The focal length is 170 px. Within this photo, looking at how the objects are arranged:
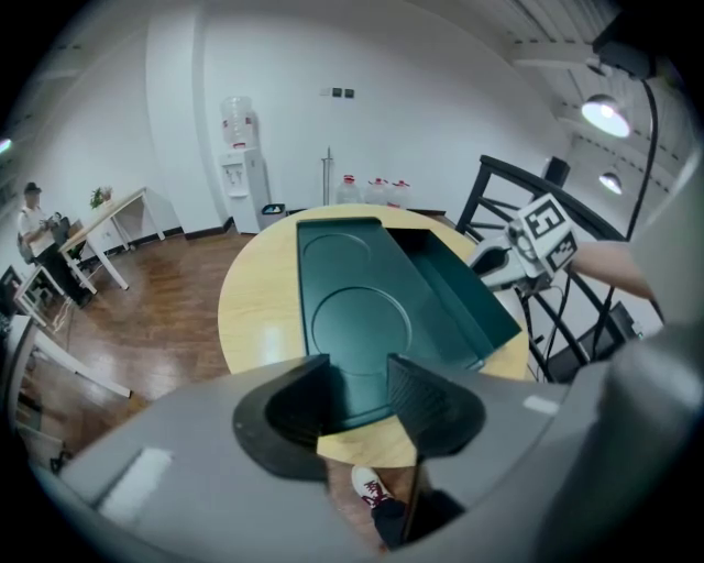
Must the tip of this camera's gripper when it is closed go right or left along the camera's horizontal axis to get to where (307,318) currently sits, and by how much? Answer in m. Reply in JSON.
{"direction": "left", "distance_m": 0.045}

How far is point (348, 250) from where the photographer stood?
0.680 feet

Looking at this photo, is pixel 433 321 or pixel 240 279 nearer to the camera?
pixel 433 321

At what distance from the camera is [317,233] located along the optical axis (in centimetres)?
22.6

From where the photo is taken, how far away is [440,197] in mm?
1941

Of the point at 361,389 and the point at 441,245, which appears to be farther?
the point at 441,245

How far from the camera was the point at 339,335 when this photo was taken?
128mm

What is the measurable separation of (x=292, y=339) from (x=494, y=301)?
10.78 inches

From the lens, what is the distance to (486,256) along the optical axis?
0.21 m

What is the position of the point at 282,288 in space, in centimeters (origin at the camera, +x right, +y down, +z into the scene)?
(-10.4, 1.5, 24.0)

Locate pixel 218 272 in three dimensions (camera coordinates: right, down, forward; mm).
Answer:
(-1088, -56, 1150)

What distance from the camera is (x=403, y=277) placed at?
178mm

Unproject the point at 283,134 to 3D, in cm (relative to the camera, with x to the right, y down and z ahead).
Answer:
(-60.8, -131.2, 115.2)

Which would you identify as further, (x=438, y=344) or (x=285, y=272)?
(x=285, y=272)

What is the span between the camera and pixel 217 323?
2.903 feet

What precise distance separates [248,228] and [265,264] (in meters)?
1.53

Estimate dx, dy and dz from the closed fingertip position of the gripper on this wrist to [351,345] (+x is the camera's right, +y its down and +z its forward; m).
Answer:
(-0.007, -0.001, 0.014)

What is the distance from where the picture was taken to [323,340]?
125mm

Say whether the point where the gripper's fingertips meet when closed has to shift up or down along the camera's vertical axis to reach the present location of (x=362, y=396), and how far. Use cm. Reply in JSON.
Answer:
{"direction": "down", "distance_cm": 2.6}

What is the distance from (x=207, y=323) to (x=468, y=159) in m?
3.15

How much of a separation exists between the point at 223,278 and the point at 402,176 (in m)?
2.06

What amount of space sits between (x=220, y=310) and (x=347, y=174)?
5.852 feet

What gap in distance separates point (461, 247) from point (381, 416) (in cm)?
41.2

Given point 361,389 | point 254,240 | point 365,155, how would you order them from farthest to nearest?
point 365,155 > point 254,240 > point 361,389

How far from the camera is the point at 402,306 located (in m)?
0.15

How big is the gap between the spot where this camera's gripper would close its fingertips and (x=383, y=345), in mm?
26

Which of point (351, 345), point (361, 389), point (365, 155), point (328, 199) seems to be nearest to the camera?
point (361, 389)
